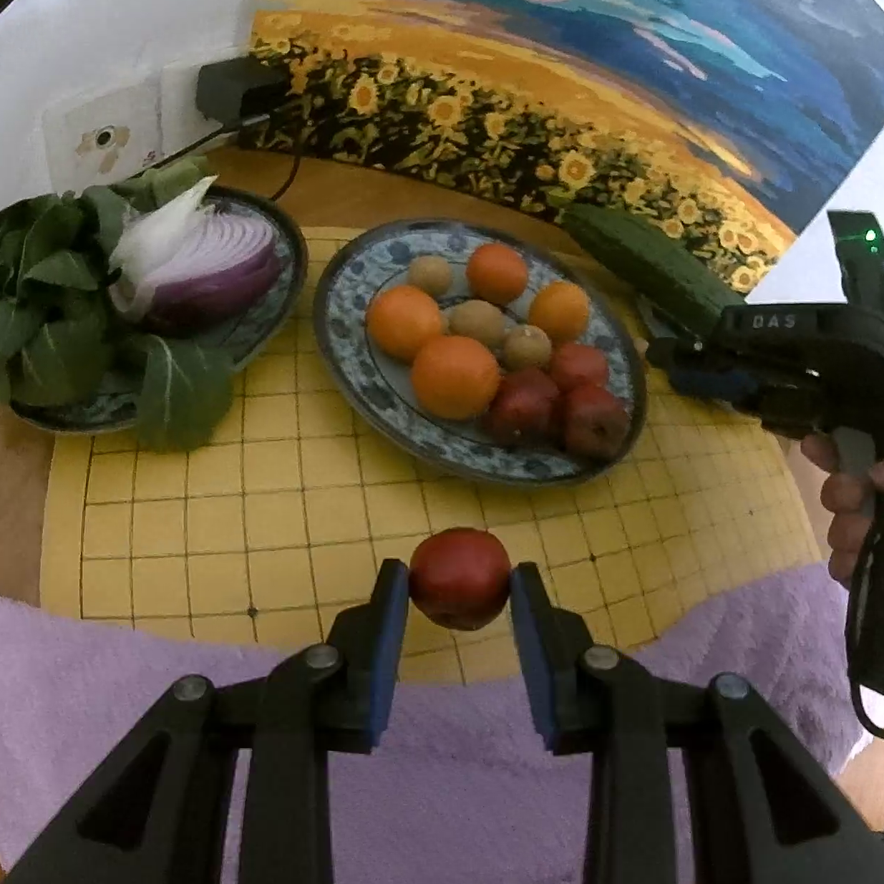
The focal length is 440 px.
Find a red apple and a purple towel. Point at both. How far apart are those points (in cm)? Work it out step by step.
Red apple: pixel (459, 571), depth: about 11.6 cm
Purple towel: pixel (459, 807), depth: about 11.8 cm
Gap across the image: about 9.1 cm
Depth gap = 11.8 - 11.6 = 0.2 cm
Distance = sqrt(gap across the image^2 + depth gap^2) = sqrt(9.1^2 + 0.2^2) = 9.1 cm
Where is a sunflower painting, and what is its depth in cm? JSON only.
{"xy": [522, 86], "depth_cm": 22.7}
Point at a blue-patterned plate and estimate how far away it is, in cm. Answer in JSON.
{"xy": [371, 264], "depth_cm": 21.6}
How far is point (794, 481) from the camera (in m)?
0.28
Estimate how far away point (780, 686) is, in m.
0.17
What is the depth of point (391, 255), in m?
0.23
